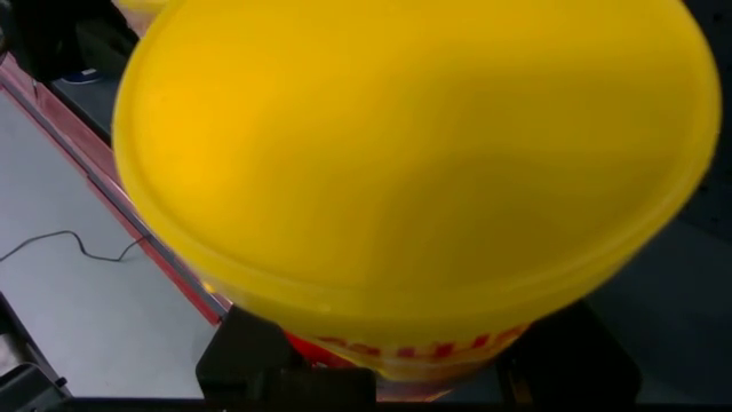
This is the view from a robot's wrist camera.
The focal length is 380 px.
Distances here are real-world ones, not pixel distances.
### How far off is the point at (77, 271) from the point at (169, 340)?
47.0 cm

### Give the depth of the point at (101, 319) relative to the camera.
122.4 cm

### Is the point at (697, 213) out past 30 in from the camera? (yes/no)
No

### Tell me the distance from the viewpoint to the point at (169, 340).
117.6 cm

